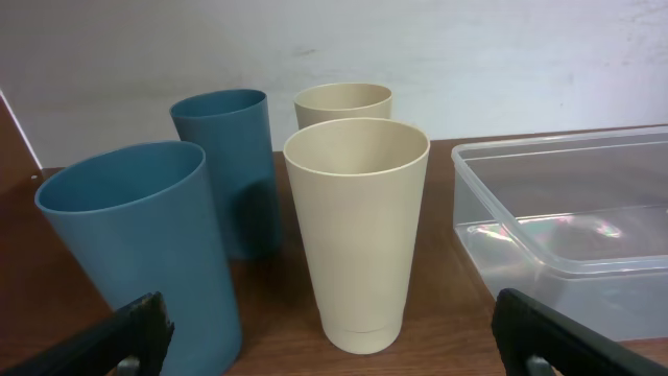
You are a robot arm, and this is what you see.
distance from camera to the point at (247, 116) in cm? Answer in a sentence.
I'd estimate 29.3 centimetres.

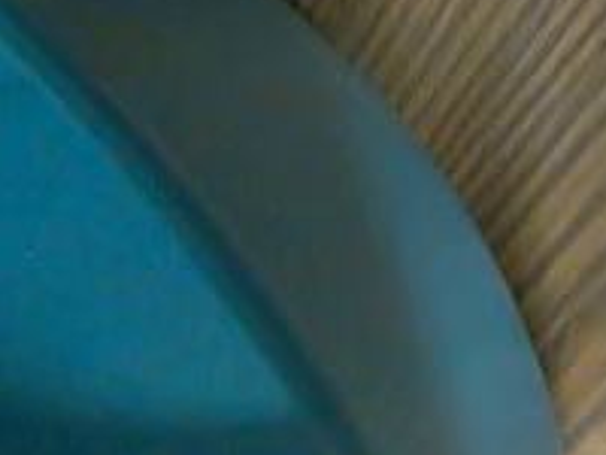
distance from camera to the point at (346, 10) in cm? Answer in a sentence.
I'd estimate 12.6 centimetres.

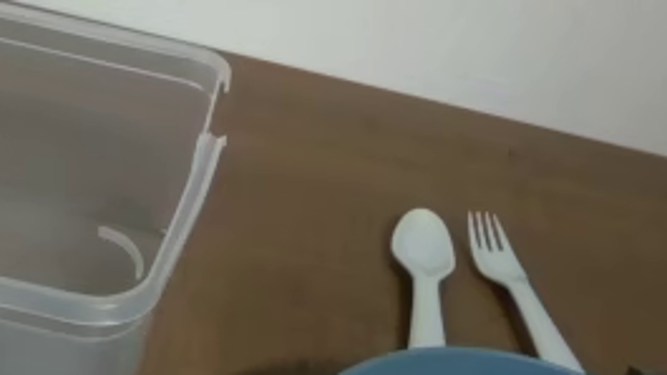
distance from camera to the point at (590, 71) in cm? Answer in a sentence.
I'd estimate 63.1 centimetres.

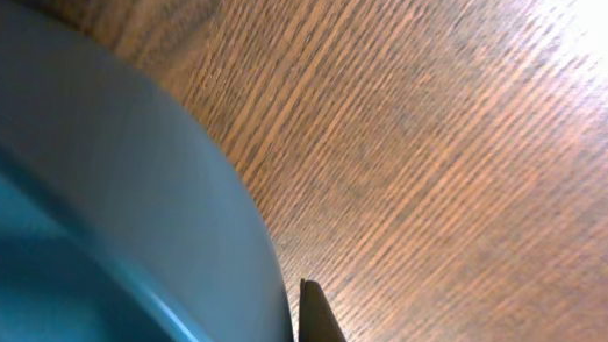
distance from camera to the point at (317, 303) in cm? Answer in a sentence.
I'd estimate 8.1 centimetres.

